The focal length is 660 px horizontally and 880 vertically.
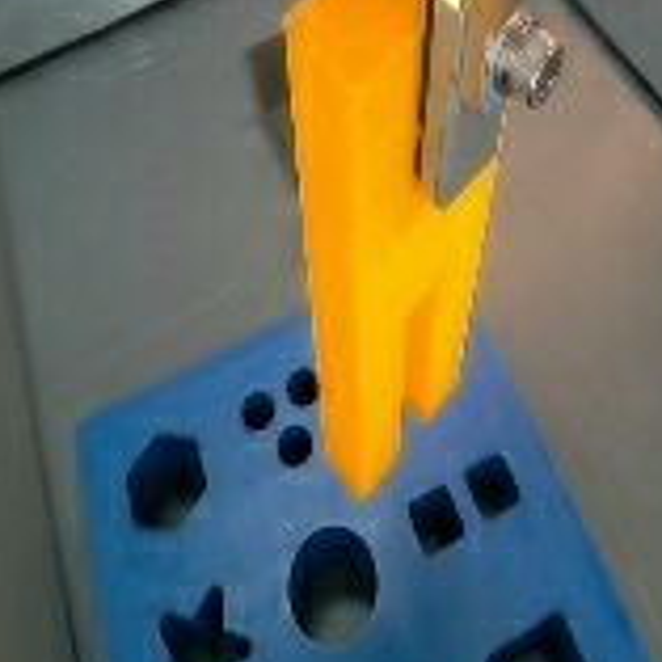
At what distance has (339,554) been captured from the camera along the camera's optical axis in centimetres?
36.0

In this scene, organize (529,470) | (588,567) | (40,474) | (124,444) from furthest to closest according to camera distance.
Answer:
(40,474)
(124,444)
(529,470)
(588,567)

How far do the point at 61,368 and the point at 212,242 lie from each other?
0.391 ft

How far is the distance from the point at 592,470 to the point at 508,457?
0.079 metres

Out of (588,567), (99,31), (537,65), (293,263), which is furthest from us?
(99,31)

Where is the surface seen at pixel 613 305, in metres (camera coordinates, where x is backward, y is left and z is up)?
(-0.436, -0.191, 0.013)

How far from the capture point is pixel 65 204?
50.8 cm

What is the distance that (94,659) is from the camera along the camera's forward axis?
14.55 inches

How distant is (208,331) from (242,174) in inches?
4.20

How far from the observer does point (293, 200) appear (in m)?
0.494

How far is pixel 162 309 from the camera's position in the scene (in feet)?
1.513

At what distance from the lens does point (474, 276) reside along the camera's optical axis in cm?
19.3

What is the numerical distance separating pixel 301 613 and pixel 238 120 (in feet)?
0.991

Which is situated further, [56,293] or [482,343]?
[56,293]

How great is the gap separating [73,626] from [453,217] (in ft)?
1.012

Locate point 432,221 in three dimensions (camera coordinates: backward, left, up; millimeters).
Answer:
(-157, -24, 20)

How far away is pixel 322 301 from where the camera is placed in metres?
0.169

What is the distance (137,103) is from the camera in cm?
54.8

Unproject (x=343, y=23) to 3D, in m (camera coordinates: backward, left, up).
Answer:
(-0.117, -0.002, 0.042)

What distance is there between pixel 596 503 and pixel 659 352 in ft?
0.311

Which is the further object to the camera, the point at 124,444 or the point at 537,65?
the point at 124,444

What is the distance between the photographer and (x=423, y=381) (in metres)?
0.220

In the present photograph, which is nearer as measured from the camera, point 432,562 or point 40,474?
point 432,562
